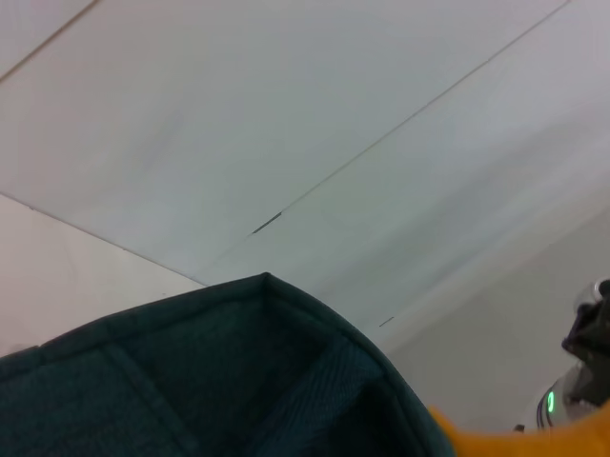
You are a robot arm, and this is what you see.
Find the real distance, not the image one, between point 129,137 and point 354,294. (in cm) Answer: 70.2
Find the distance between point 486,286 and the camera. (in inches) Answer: 64.7
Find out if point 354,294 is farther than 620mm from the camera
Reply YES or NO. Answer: YES
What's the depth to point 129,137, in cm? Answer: 48.5
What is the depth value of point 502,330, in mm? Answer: 1658
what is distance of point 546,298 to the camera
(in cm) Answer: 163.7
